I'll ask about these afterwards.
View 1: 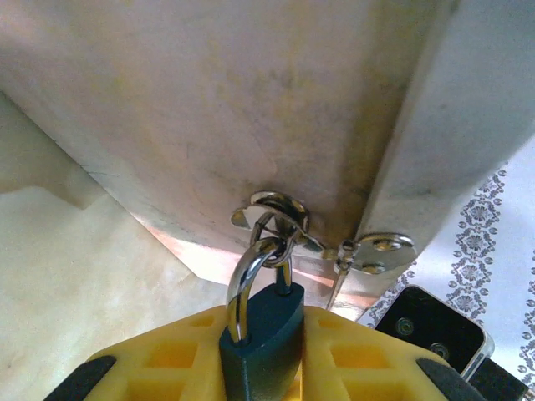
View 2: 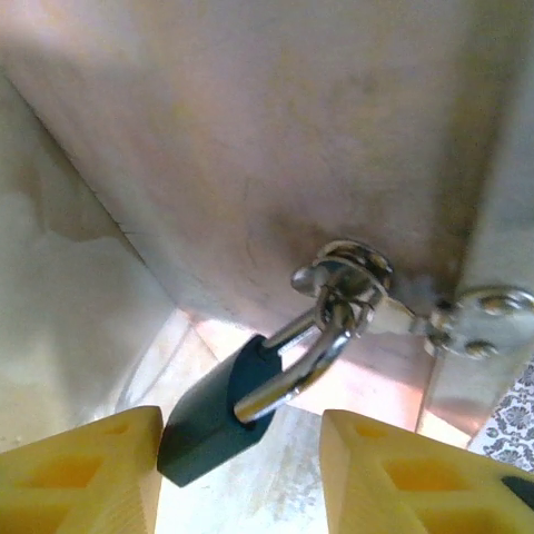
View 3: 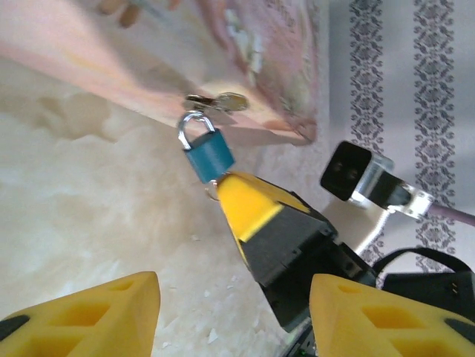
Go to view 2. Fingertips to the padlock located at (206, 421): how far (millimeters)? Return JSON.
{"result_mm": 15}
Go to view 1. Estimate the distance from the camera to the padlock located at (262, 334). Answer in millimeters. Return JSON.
{"result_mm": 69}
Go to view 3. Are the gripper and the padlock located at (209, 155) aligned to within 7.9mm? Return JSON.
{"result": false}
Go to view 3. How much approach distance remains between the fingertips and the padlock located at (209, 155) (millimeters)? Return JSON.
{"result_mm": 88}
